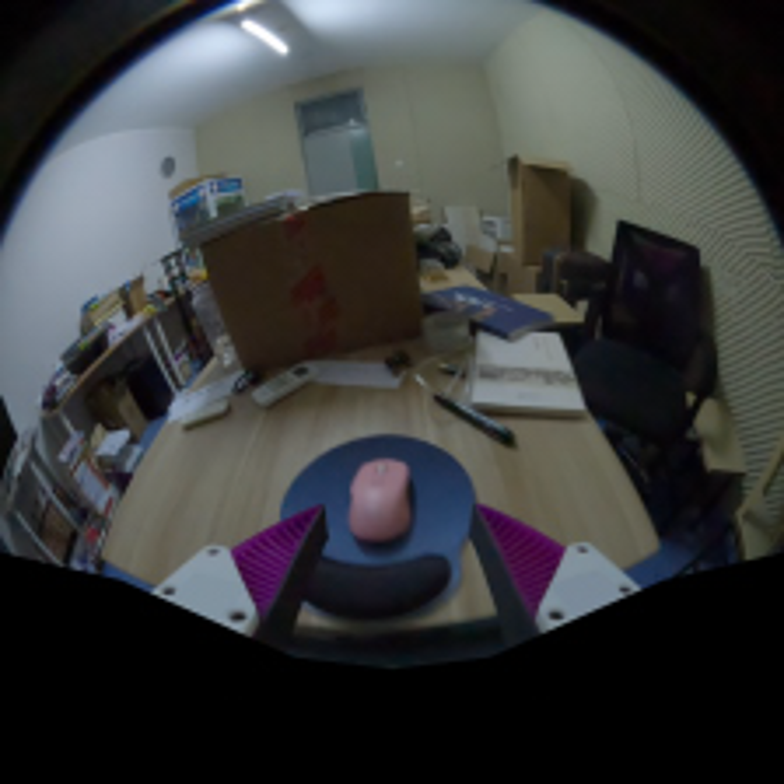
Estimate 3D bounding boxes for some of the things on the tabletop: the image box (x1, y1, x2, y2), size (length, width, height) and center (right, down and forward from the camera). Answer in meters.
- black pen: [434, 392, 514, 448]; [0.139, 0.019, 0.015]; [0.112, 0.038, 0.417] m

